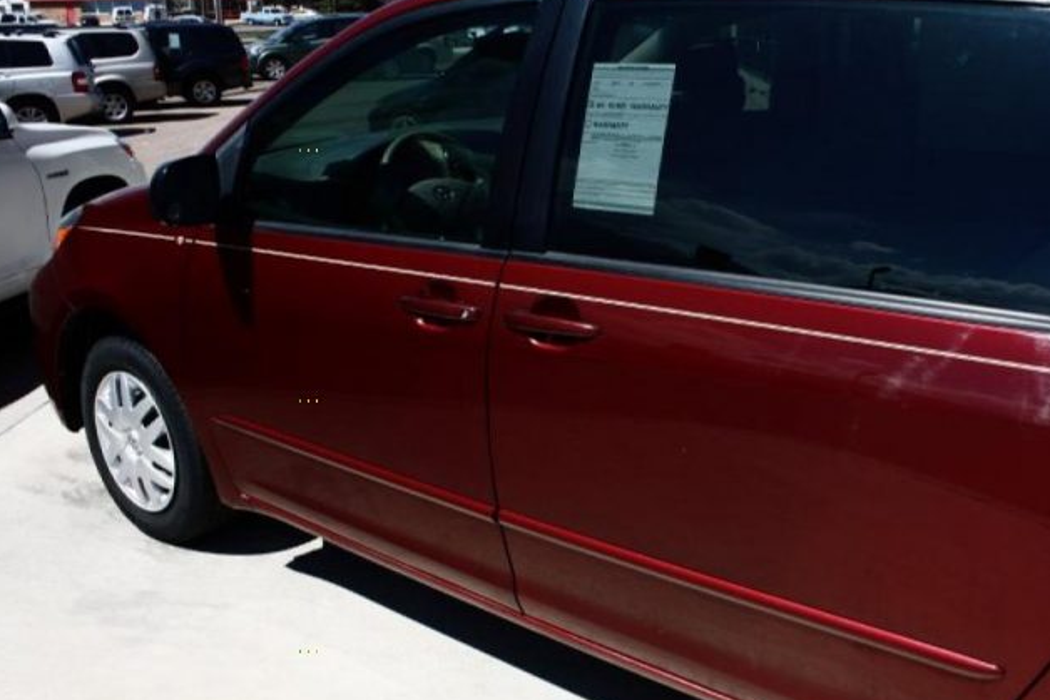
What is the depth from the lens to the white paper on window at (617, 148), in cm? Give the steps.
Opposite edges: (634, 62), (612, 213)
True size across the view ≈ 32.8 cm
Size in pixels = sqrt((634 - 612)^2 + (213 - 62)^2) = 153 px
Focal length ≈ 1040 px
Depth = focal length * true size / size in pixels = 1040 * 32.8 / 153 = 223.0 cm
